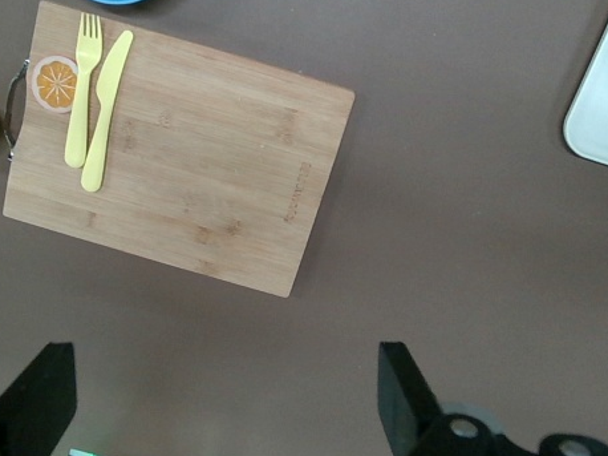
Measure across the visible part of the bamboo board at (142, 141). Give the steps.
Physical size ≈ 32.6 cm
Opposite edges: (25, 107), (322, 195)
Size in the image = √((322 - 25)² + (195 - 107)²) = 310 px
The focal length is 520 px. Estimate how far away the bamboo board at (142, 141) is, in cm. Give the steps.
Depth = focal length · physical size / size in the image = 520 · 32.6 / 310 = 54.7 cm
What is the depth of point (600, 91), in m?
0.517
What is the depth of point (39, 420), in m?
0.127
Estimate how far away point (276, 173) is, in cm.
54.3
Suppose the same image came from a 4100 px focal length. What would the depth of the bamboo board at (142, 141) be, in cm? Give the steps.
Depth = focal length · physical size / size in the image = 4100 · 32.6 / 310 = 431.2 cm
